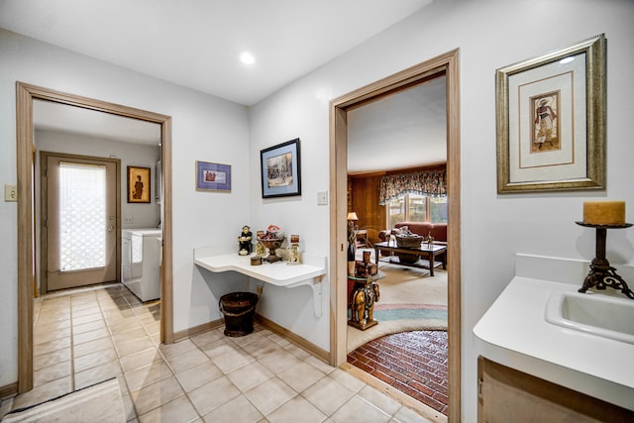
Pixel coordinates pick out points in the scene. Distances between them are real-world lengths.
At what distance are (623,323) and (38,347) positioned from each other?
12.5ft

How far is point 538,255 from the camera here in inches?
45.1

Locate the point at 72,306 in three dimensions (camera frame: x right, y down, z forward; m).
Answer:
(-3.03, 1.18, 3.22)

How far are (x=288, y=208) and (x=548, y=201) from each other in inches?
71.4

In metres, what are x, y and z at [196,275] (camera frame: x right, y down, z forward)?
(-1.17, 0.63, 2.53)

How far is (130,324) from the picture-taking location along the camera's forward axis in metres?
2.75

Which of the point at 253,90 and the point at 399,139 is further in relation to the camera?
the point at 399,139

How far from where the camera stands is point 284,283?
1781mm

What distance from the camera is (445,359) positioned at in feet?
6.95

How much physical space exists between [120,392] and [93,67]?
2364 millimetres

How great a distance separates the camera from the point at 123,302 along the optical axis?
3379 mm

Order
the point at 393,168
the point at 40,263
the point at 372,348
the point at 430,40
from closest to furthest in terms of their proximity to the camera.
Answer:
the point at 430,40, the point at 372,348, the point at 40,263, the point at 393,168

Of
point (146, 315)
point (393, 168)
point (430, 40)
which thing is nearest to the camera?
point (430, 40)

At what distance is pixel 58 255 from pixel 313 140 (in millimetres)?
4213

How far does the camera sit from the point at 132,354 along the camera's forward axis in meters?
2.18

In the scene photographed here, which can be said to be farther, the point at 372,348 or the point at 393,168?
the point at 393,168

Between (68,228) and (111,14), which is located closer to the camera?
(111,14)

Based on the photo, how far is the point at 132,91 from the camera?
2.19 meters

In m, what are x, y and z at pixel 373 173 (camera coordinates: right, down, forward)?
(1.80, -1.19, 8.19)

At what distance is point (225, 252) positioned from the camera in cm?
272

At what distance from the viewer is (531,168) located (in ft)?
3.83

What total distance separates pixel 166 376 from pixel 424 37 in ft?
9.24

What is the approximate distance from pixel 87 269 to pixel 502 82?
5.36 m
